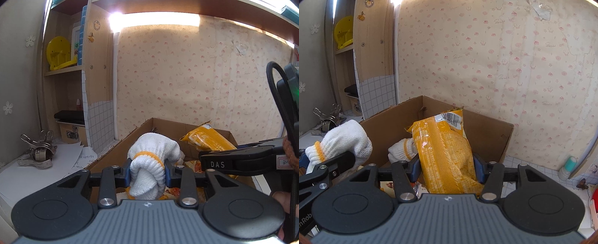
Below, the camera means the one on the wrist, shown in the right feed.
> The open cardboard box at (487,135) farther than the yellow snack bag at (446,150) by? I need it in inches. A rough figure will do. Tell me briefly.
Something like 7 in.
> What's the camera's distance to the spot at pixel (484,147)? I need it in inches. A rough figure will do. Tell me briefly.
12 in or so.
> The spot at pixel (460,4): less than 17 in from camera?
Yes.
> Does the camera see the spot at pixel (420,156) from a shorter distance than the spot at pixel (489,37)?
Yes.
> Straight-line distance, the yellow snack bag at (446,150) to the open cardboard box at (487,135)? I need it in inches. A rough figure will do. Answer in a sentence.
I'd say 7 in.
